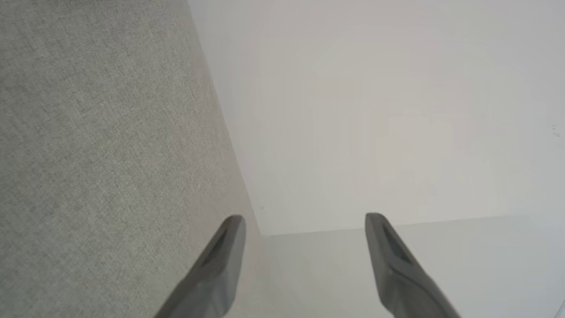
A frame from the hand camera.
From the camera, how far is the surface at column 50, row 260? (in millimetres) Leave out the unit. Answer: 150
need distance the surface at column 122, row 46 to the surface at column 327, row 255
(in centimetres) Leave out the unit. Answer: 84.6
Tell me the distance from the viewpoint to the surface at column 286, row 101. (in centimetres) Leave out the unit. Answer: 64.2
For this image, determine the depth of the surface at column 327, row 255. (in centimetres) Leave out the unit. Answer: 93.7
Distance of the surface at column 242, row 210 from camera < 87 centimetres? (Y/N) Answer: Y
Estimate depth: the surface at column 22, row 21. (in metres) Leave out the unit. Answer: 0.158
